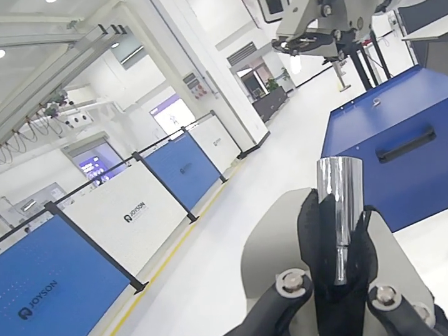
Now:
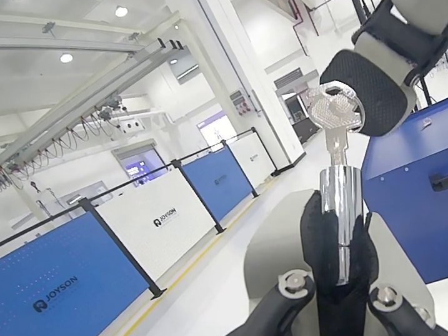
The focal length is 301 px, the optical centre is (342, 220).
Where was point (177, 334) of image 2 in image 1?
[165, 325]
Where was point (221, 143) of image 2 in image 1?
[181, 130]
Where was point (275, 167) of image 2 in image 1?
[240, 149]
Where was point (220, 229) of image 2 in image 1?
[193, 218]
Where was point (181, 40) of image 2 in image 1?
[123, 23]
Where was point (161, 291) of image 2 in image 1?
[143, 285]
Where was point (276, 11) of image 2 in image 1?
out of view
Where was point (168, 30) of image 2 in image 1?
[108, 14]
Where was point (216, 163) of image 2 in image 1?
[178, 151]
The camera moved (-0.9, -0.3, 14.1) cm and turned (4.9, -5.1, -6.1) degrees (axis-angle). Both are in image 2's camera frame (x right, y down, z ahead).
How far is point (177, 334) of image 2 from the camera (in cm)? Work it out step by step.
Match in image 1: (165, 325)
Lens distortion: too large to triangulate
Depth ≈ 214.9 cm
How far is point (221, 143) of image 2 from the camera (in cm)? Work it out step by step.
Match in image 1: (181, 130)
Lens distortion: small
Corrected for the turn = (181, 130) rotated by (-4.9, 5.1, 6.1) degrees = (225, 146)
Disparity in x = 225 - 221 = 4 px, too small to triangulate
Depth ≈ 522.7 cm
